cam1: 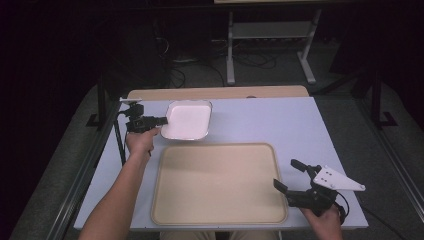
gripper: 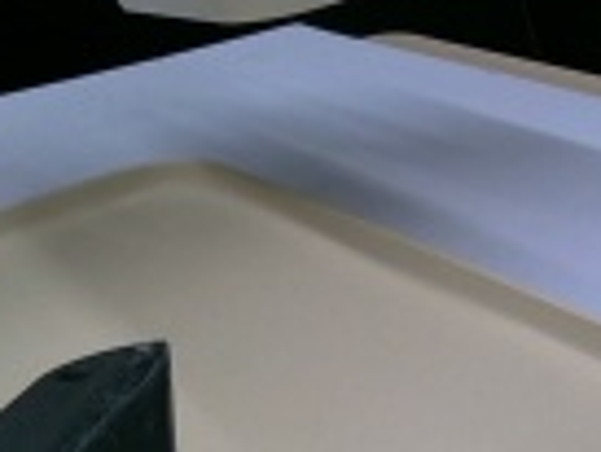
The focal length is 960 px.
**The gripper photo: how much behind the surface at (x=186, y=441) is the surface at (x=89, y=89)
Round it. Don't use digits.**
thirty-seven centimetres

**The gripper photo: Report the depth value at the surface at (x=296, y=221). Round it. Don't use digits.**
forty-two centimetres

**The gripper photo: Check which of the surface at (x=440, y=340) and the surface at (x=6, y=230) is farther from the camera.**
the surface at (x=6, y=230)

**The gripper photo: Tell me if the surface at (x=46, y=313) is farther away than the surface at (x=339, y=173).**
no

